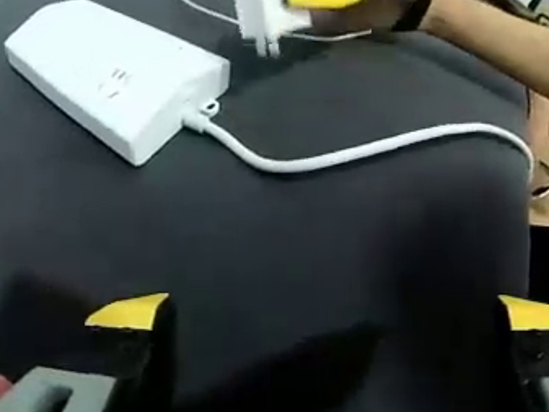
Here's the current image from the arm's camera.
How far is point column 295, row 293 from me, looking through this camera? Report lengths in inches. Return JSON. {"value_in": 6.8}
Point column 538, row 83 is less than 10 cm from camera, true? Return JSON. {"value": false}
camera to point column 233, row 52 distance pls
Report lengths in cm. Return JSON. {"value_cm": 28.4}
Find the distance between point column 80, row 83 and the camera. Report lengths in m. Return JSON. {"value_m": 0.196}
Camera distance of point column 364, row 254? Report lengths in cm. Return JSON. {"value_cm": 19.0}
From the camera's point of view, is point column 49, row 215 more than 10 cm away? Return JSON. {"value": true}
